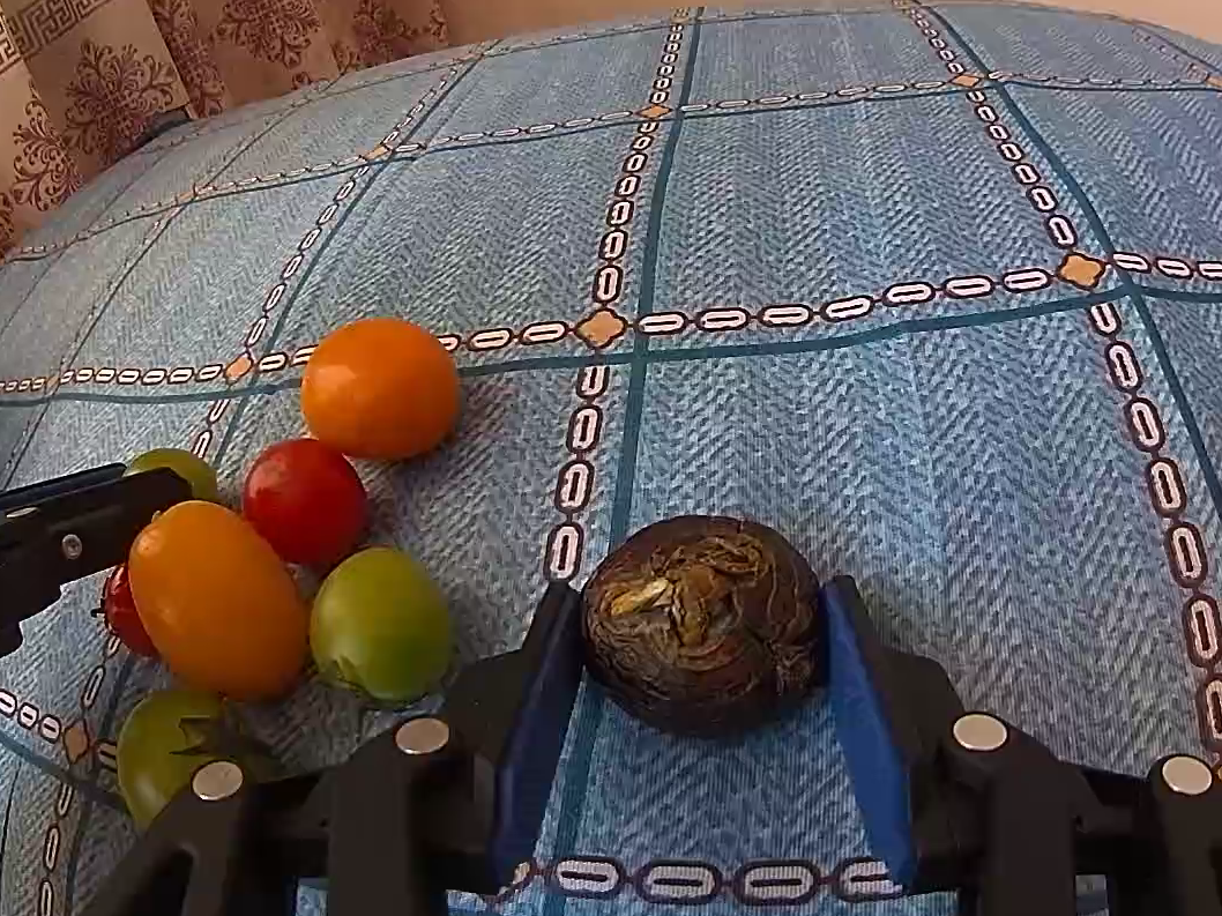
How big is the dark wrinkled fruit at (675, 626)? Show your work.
Real size ≈ 3.7 cm
Opposite edges: (583, 628), (819, 623)
Size in pixels = √((819 - 583)² + (628 - 623)²) = 236 px
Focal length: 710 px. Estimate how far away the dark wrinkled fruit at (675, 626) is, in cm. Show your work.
Depth = focal length × real size / size in pixels = 710 × 3.7 / 236 = 11.1 cm
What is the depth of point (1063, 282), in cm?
16.5
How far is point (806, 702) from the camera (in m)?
0.115
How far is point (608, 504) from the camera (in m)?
0.148
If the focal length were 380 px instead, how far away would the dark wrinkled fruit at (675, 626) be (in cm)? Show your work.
Depth = focal length × real size / size in pixels = 380 × 3.7 / 236 = 6.0 cm
